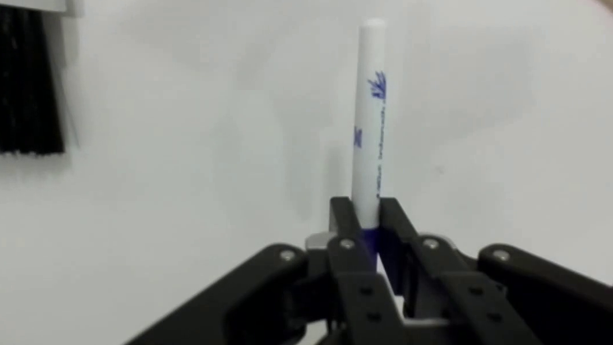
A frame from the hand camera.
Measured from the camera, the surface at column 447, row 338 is 9.2 centimetres away.
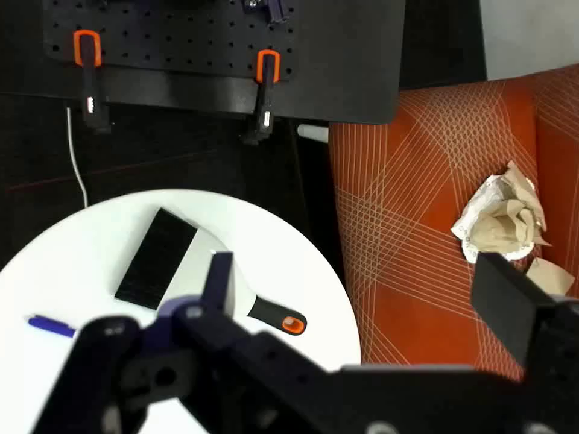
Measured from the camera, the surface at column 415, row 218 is 109.5 centimetres away.
